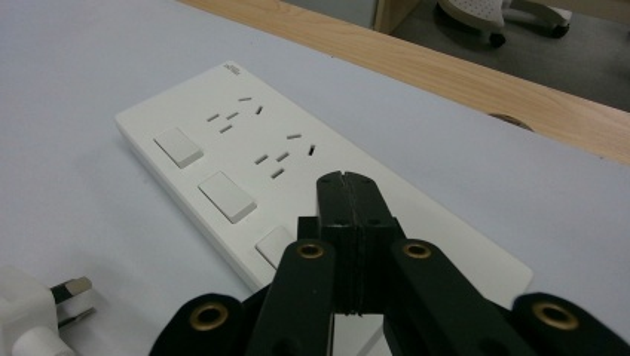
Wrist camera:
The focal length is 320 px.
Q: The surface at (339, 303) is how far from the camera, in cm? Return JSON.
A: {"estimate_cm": 8.0}
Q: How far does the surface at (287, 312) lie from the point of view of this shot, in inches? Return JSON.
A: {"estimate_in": 2.1}
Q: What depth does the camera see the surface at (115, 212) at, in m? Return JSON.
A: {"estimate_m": 0.174}
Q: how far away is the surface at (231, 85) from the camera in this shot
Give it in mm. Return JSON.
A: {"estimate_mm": 204}
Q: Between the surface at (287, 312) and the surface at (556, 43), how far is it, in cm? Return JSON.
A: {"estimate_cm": 194.0}
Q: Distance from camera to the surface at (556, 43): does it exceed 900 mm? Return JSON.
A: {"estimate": true}
